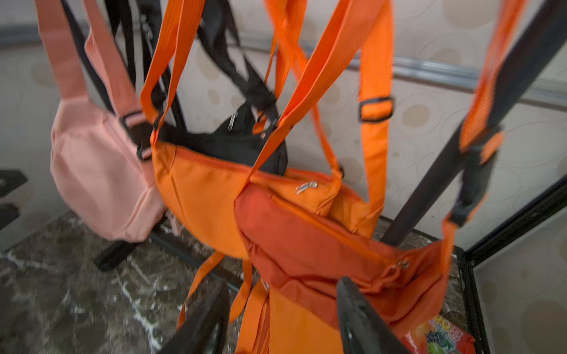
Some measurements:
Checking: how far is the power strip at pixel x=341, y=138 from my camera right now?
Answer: This image doesn't seem to have a power strip in it.
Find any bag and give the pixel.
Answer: x=322, y=245
